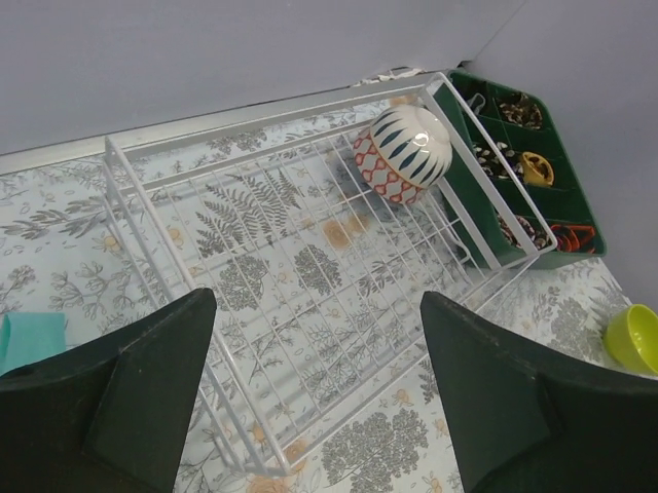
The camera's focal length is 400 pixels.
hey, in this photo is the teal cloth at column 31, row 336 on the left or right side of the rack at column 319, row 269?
left

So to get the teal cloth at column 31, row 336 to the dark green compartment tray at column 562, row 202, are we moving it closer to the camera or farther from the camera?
farther

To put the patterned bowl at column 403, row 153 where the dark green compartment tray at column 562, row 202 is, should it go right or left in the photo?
right

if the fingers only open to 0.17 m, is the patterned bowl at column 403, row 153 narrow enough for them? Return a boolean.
true

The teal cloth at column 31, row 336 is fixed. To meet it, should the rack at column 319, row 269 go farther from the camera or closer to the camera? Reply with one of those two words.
closer

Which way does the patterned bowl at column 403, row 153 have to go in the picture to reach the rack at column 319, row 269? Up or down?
down

